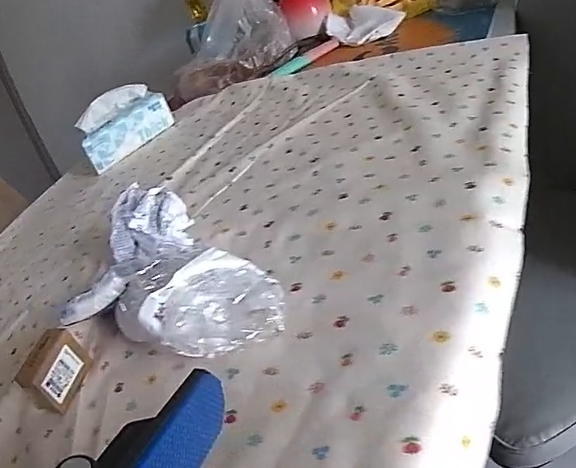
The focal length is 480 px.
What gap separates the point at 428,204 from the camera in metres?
0.288

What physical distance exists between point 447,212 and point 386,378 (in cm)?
12.0

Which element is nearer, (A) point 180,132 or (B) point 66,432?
(B) point 66,432

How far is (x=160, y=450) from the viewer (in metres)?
0.088

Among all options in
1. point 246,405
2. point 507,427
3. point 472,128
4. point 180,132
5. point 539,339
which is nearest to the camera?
point 246,405

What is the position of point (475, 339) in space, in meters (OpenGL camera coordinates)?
(0.084, -0.049, -0.203)

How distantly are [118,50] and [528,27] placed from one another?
1.243m

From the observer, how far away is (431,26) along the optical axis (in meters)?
0.682

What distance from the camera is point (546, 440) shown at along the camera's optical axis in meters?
0.405

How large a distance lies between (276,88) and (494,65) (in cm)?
29.3

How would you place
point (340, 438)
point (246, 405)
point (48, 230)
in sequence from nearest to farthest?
1. point (340, 438)
2. point (246, 405)
3. point (48, 230)

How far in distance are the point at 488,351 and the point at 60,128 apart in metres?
1.960

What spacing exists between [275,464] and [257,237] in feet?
0.584

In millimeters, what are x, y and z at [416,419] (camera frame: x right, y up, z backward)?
(49, -75, -178)

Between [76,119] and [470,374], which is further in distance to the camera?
[76,119]

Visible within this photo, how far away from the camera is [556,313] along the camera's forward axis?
514 mm

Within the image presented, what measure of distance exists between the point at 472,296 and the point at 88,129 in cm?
61.3

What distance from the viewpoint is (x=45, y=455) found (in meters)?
0.243

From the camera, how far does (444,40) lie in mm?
597

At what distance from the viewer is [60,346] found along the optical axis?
27.7 cm

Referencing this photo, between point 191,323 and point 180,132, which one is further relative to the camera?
point 180,132

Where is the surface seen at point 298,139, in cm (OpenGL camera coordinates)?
(0.9, 9.1, -46.1)

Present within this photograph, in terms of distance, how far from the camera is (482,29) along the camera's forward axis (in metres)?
0.587
